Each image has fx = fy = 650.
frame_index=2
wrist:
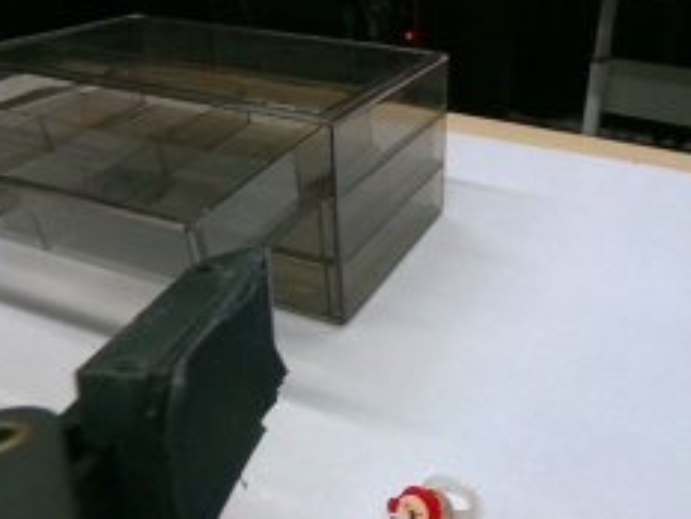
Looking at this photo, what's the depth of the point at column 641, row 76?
Roughly 1494 mm from the viewpoint.
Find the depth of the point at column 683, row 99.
Looks like 1478 mm.
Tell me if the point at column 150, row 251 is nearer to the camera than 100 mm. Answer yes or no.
no
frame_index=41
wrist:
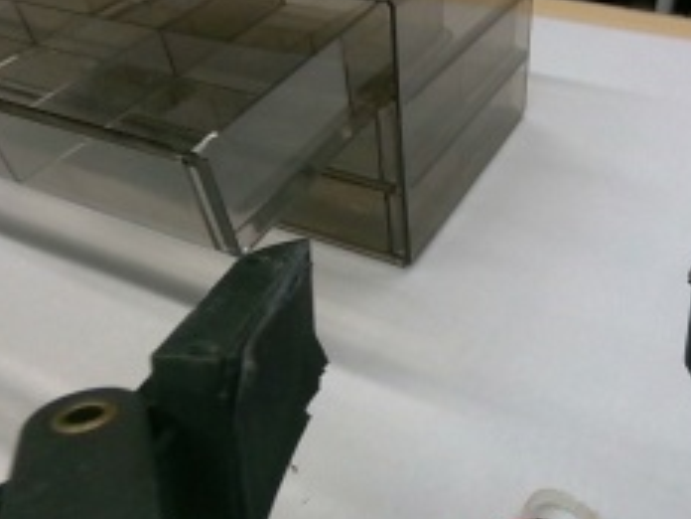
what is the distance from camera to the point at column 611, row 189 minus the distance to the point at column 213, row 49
The point at column 611, row 189 is 43 mm farther back.
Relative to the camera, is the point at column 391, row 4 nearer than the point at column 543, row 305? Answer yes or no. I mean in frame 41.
yes
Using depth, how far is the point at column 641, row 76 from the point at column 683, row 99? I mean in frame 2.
Close to 119 mm.
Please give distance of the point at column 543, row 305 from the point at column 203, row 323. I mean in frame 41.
Looks like 175 mm.
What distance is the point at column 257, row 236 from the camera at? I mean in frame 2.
It's roughly 251 mm from the lens.
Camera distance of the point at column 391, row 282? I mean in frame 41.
Roughly 247 mm from the viewpoint.
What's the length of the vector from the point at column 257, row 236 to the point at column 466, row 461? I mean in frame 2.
My estimate is 116 mm.
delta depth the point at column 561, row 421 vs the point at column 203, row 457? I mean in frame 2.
The point at column 561, row 421 is 183 mm farther back.
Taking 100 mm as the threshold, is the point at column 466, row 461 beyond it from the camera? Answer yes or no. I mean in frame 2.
yes
